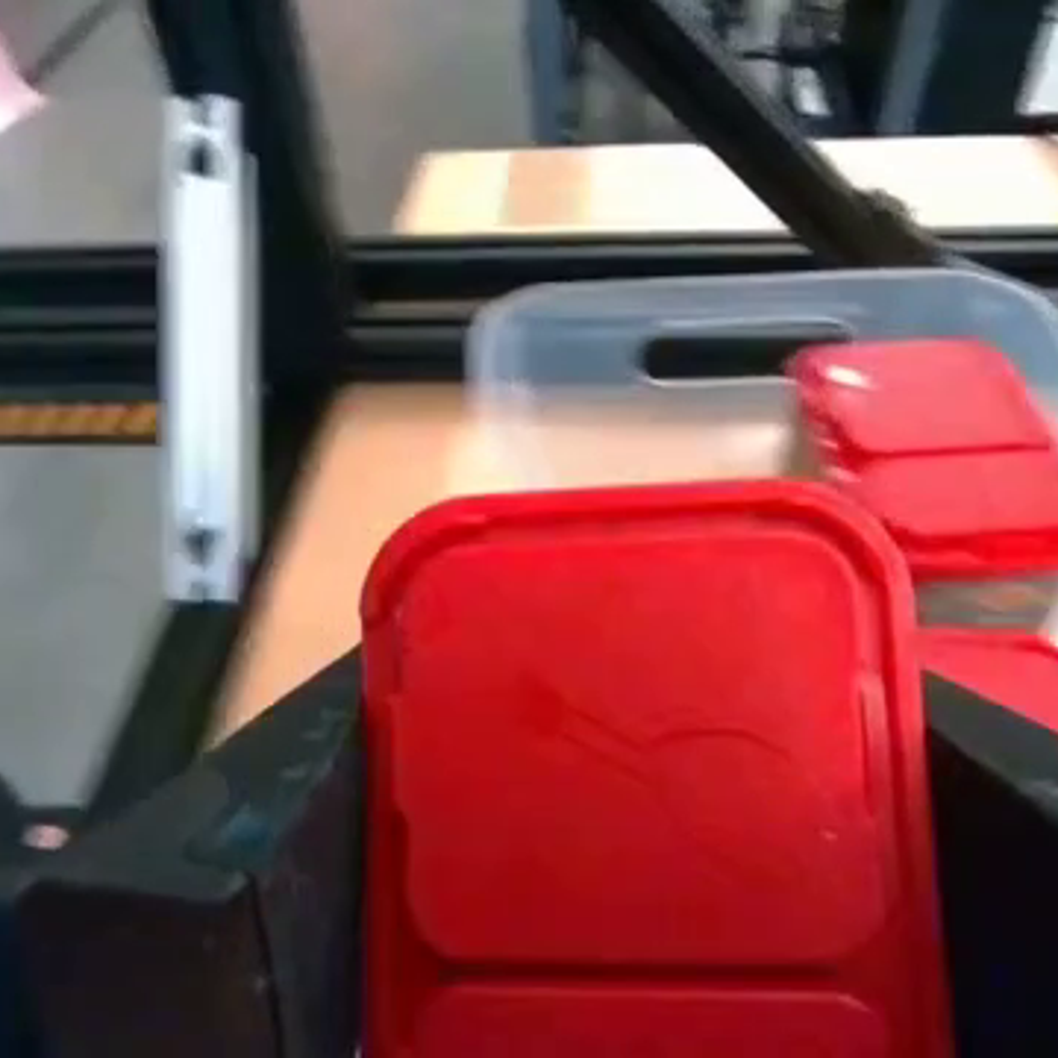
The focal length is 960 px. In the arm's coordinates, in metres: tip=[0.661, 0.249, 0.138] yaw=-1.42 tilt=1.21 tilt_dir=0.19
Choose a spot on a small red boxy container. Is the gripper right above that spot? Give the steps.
Small red boxy container: at (648, 841)
Spot straight below the gripper: (599, 691)
Error right in the image ≈ 0.003 m
Error up in the image ≈ -0.029 m
Image right, in the arm's axes = (cos(yaw), sin(yaw)) = (cos(-1.42), sin(-1.42)) = (0.150, -0.989)
Image up, in the arm's axes = (-sin(yaw), cos(yaw)) = (0.989, 0.150)
Move = error right × image right + error up × image up = 0.003 × (0.150, -0.989) + (-0.029) × (0.989, 0.150) = (-0.028, -0.007) m
New position = tip + move = (0.661, 0.249) + (-0.028, -0.007) = (0.633, 0.242) m
Distance to move = √((-0.028)² + (-0.007)²) = 0.029 m
Lined up (within 0.02 m)? 0.029 ≥ 0.02, so no
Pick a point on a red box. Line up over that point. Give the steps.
Red box: at (1015, 665)
Spot straight below the gripper: (599, 691)
Error right in the image ≈ 0.066 m
Error up in the image ≈ 0.029 m
Image right, in the arm's axes = (cos(yaw), sin(yaw)) = (cos(-1.42), sin(-1.42)) = (0.150, -0.989)
Image up, in the arm's axes = (-sin(yaw), cos(yaw)) = (0.989, 0.150)
Move = error right × image right + error up × image up = 0.066 × (0.150, -0.989) + 0.029 × (0.989, 0.150) = (0.039, -0.061) m
New position = tip + move = (0.661, 0.249) + (0.039, -0.061) = (0.700, 0.188) m
Distance to move = √(0.039² + (-0.061)²) = 0.072 m
Already lined up (within 0.02 m)? 0.072 ≥ 0.02, so no
